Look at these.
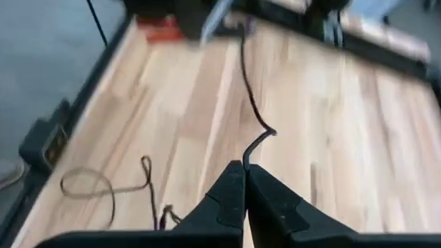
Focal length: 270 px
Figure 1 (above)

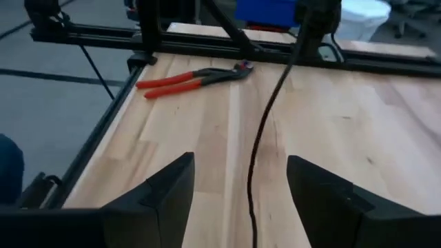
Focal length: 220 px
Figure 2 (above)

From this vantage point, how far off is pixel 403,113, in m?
0.420 m
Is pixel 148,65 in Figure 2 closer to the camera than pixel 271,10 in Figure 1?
yes
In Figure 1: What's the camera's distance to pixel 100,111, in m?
0.391 m
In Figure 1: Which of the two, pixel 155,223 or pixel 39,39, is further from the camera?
pixel 39,39
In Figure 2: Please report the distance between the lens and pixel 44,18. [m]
0.483 m
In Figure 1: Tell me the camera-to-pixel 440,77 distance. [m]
0.688 m
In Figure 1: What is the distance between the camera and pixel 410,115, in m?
0.602 m
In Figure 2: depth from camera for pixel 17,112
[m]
1.372 m
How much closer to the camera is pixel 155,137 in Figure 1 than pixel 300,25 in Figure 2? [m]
0.081 m
